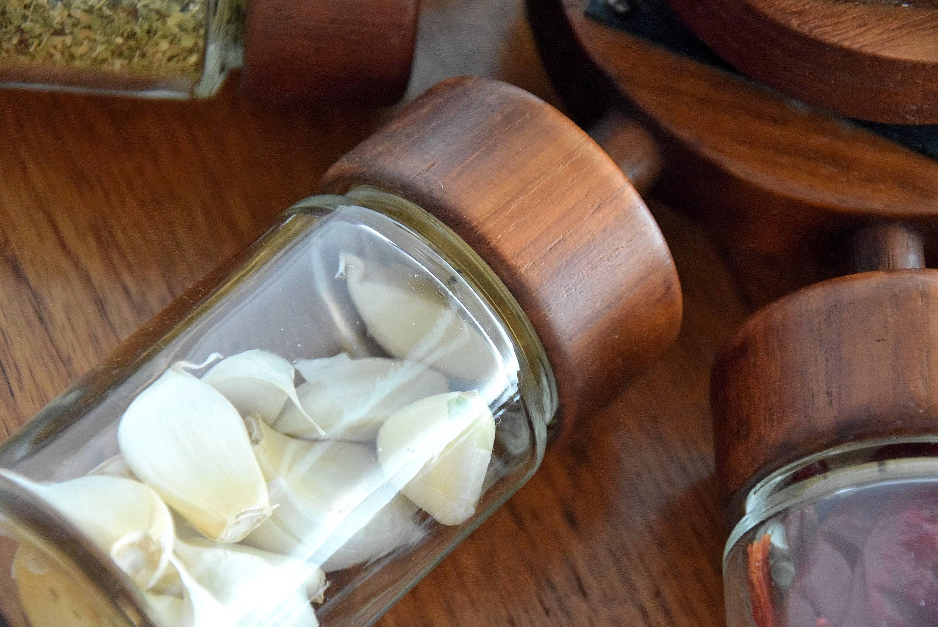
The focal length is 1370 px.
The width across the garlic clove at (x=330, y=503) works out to 1.7 centimeters.
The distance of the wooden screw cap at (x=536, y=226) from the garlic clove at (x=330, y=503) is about 4.8 centimeters.
